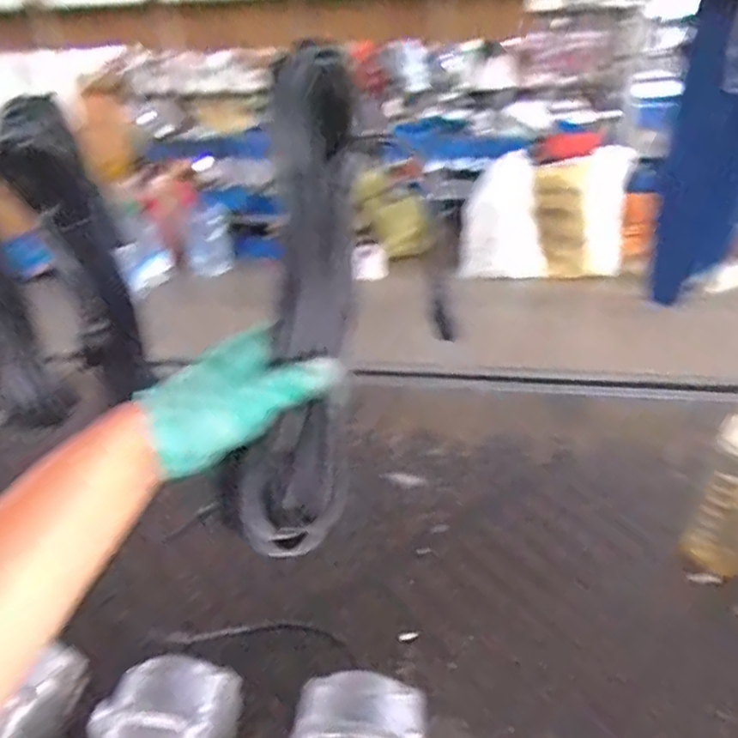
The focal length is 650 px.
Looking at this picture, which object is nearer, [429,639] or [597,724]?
[597,724]

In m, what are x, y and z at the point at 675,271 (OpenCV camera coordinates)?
(0.396, -0.126, 0.836)

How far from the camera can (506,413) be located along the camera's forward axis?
1.24 metres

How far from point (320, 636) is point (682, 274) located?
656 millimetres

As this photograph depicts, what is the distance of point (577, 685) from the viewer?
0.78 metres

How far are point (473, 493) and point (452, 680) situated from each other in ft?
1.21

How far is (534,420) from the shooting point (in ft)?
4.05

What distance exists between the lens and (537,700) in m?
0.76

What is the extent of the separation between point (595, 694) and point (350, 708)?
326 millimetres

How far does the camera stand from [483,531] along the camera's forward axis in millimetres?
983

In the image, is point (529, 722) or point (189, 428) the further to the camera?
point (529, 722)

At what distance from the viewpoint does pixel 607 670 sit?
0.80m

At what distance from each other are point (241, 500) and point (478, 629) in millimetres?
536

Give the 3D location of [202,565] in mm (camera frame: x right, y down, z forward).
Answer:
(-228, 269, 885)

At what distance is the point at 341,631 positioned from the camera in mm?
839

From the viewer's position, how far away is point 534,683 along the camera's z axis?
0.78 m

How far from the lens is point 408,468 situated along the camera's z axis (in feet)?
3.71

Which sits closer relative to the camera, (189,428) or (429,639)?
(189,428)

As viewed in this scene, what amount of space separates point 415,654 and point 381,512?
0.808 ft

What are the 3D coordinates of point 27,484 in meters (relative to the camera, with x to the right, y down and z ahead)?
(-0.205, 0.069, 0.389)

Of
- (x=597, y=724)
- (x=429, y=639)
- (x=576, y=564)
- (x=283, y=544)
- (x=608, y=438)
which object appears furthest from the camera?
(x=608, y=438)

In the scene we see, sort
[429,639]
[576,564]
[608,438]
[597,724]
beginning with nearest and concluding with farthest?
[597,724]
[429,639]
[576,564]
[608,438]

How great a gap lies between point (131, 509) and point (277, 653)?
45.8 centimetres
